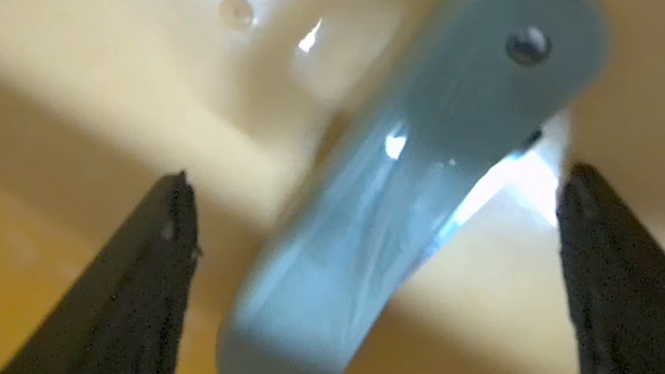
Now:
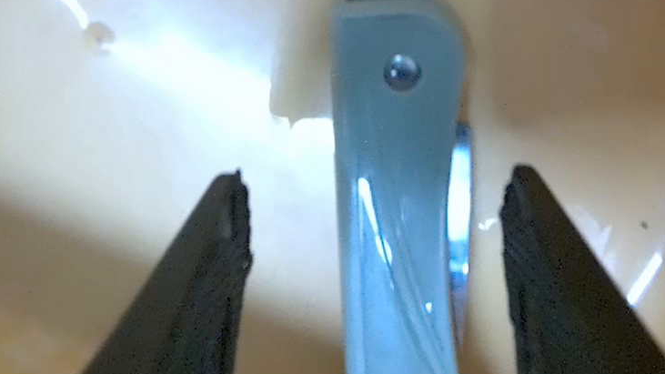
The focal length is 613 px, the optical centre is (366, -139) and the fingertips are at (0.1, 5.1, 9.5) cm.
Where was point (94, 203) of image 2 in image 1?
[224, 174]
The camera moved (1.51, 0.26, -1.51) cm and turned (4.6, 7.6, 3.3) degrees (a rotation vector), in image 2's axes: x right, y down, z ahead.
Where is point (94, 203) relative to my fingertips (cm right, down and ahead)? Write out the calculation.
Match in image 1: (224, 174)
Lens distortion: small
With the camera's turn undone = (224, 174) rotated by (-4.6, -7.6, -3.3) degrees = (148, 264)
Parallax in y = 264 - 203 = 61 px
Pixels from centre = 264 - (-139) = 403 px
Depth = (focal length × move down - pixels from centre × move ahead) / parallax = (613 × 0.26 - 403 × (-1.51)) / 61 = (159.38 - (-608.53)) / 61 = 767.91 / 61 = 12.6 cm
Right of the camera ≈ -5.6 cm
Down from the camera ≈ 6.6 cm
Offset = (right, down, depth) - fingertips = (-5.6, 6.6, 12.6) - (0.1, 5.1, 9.5) = (-5.7, 1.5, 3.1) cm
Between the fingers? no
